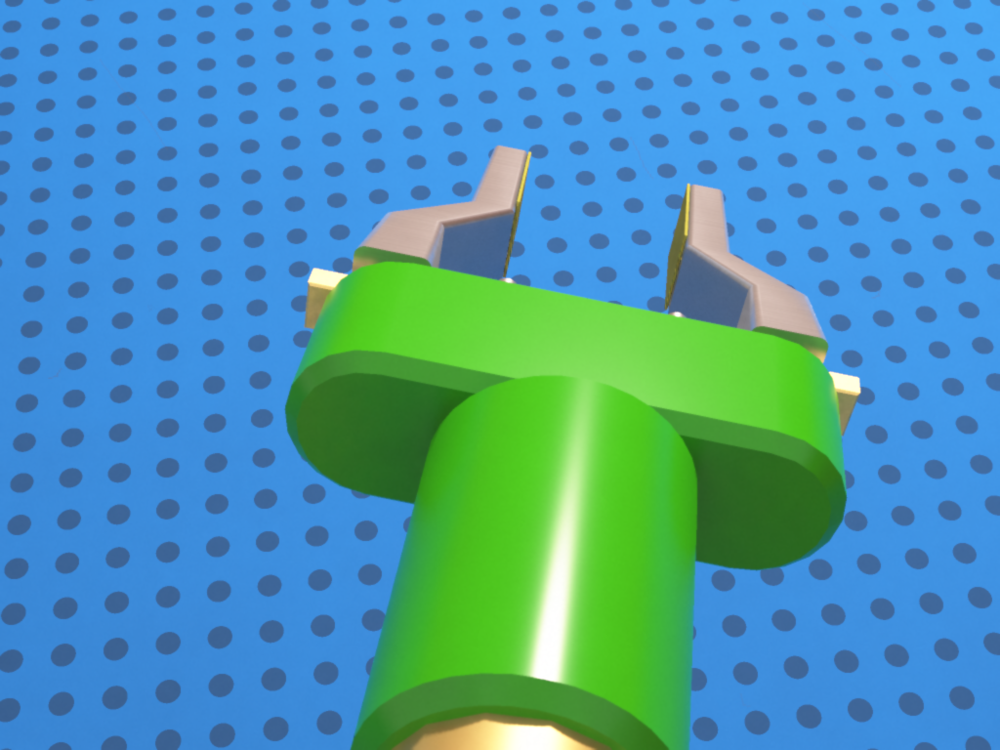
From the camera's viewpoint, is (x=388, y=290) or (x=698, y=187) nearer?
(x=388, y=290)

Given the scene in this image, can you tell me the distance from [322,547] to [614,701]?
42.9cm

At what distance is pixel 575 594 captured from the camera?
213 mm

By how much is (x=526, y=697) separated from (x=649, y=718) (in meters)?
0.02

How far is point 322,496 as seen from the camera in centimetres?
63.4

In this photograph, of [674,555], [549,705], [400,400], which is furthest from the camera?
[400,400]

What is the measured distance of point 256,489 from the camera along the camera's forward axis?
0.64 m

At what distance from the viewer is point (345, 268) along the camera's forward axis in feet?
2.31

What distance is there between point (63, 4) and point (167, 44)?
0.07 meters

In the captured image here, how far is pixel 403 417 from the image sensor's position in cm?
26.8

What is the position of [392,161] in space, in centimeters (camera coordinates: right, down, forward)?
(-5.4, -10.8, 74.5)

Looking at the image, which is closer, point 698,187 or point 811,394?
point 811,394

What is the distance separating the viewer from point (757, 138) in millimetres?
757

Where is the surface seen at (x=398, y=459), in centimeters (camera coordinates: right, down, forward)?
(-1.9, 1.6, 27.4)

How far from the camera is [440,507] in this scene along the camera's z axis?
0.24 meters

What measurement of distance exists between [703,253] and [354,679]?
32.2 centimetres

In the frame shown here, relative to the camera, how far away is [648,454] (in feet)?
0.81

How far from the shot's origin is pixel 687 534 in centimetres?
24.4

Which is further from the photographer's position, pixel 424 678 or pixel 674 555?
pixel 674 555

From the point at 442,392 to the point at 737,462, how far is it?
5.4cm

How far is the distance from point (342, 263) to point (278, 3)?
0.618 ft

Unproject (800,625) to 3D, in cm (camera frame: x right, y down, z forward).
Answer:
(12.2, 10.2, 60.2)

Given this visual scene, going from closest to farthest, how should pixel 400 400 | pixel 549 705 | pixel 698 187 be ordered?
1. pixel 549 705
2. pixel 400 400
3. pixel 698 187
